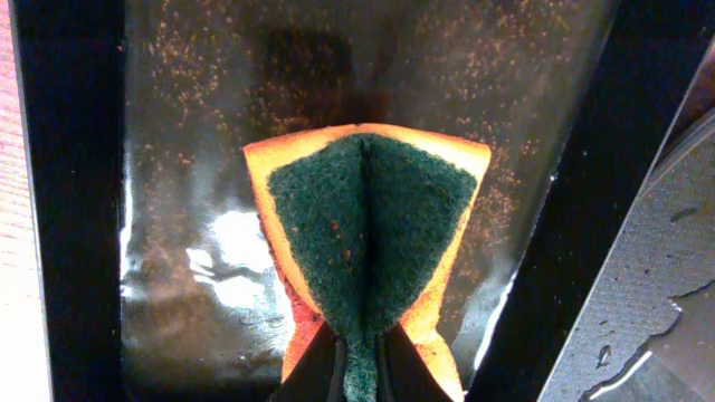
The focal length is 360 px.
depth to the point at 613,147 (cm): 13.7
camera depth of the point at 213,223 (cm): 14.5
the point at 505,99 → the point at 619,243 length (cm): 10.2
closer to camera (the point at 523,161 vs the point at 619,243): point at 523,161
depth of the point at 446,331 (cm): 18.5
sensor-to-point at 505,99 distance (cm): 14.6
the point at 613,147 ↔ the point at 123,63 distance (cm): 17.8
